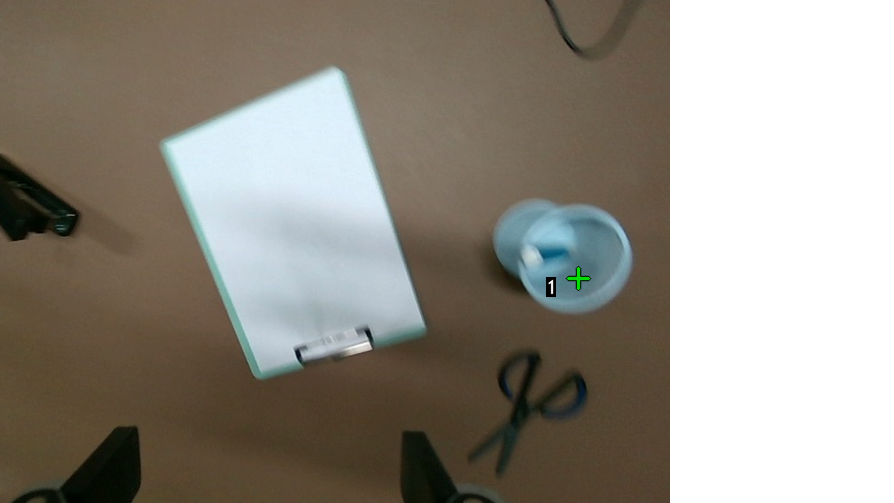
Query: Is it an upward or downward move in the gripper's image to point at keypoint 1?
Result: up
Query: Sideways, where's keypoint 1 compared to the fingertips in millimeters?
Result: 283 to the right
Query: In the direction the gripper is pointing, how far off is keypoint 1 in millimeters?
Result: 273
